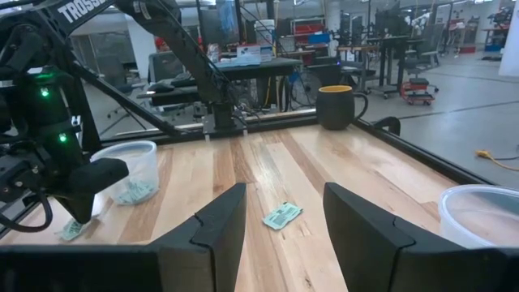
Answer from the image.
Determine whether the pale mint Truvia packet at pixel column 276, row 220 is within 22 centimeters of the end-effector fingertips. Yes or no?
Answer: No.
